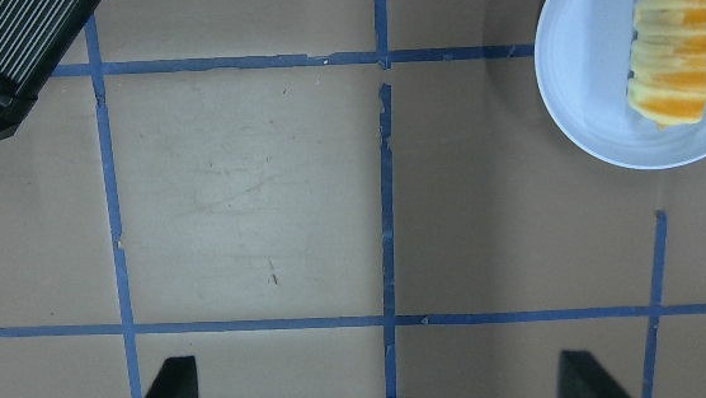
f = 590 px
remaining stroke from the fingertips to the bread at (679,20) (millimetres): 288
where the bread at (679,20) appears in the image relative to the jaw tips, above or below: above
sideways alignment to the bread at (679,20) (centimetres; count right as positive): +25
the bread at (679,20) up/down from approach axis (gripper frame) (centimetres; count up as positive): +13
